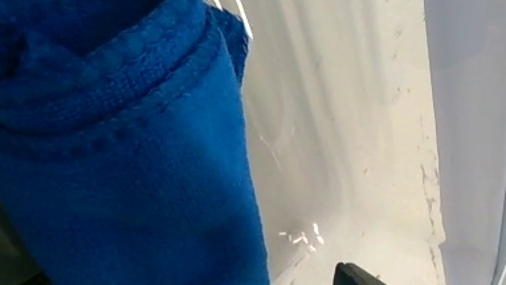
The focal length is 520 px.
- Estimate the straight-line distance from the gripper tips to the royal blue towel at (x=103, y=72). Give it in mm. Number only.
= 73
